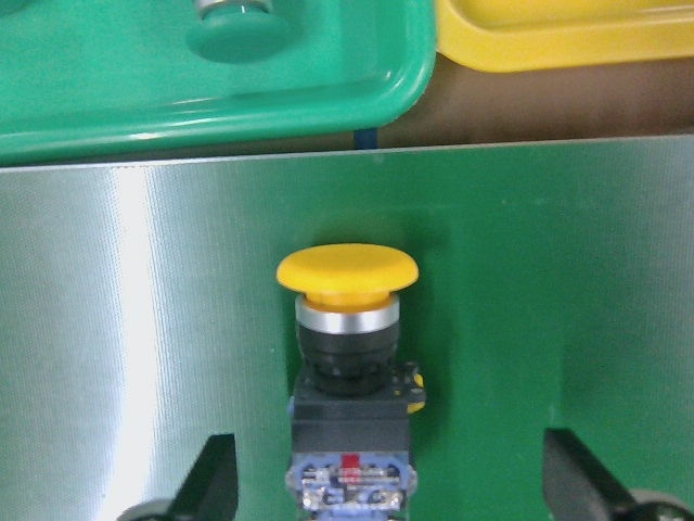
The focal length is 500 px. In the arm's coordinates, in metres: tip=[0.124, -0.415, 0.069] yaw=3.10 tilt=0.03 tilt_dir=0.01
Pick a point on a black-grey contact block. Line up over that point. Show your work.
Black-grey contact block: pixel (349, 424)
Where the gripper would land: (387, 445)
Gap right in the image ≈ -0.012 m
Gap up in the image ≈ 0.014 m
Image right, in the arm's axes = (cos(yaw), sin(yaw)) = (cos(3.10), sin(3.10)) = (-0.999, 0.042)
Image up, in the arm's axes = (-sin(yaw), cos(yaw)) = (-0.042, -0.999)
Move = gap right * image right + gap up * image up = -0.012 * (-0.999, 0.042) + 0.014 * (-0.042, -0.999) = (0.011, -0.014) m
Target = tip + move = (0.124, -0.415) + (0.011, -0.014) = (0.135, -0.429) m
Distance to move = sqrt(0.011^2 + (-0.014)^2) = 0.018 m
Lined up before the move (within 0.02 m)? 0.018 < 0.02, so yes
